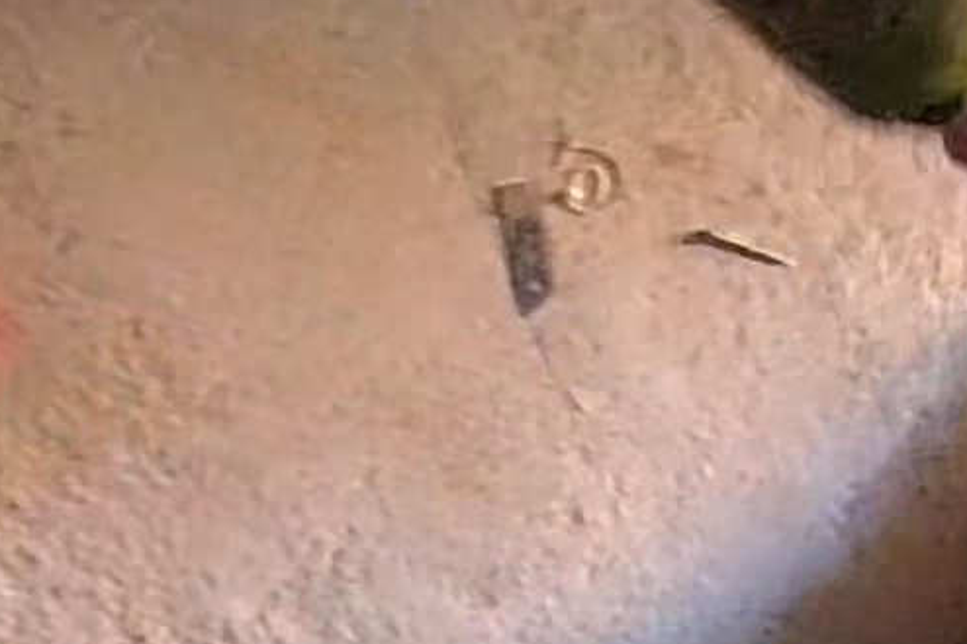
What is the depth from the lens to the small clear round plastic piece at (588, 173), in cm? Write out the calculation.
Edges: (580, 144), (580, 214)
Physical size across the line of sight ~ 3.0 cm
Size in the image = 214 - 144 = 70 px
Focal length ~ 1230 px
Depth = focal length * physical size / size in the image = 1230 * 3.0 / 70 = 52.7 cm
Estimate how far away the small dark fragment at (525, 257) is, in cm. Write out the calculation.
Edges: (512, 180), (537, 310)
Physical size across the line of sight ~ 5.6 cm
Size in the image = sqrt((537 - 512)**2 + (310 - 180)**2) = 132 px
Depth = focal length * physical size / size in the image = 1230 * 5.6 / 132 = 52.2 cm
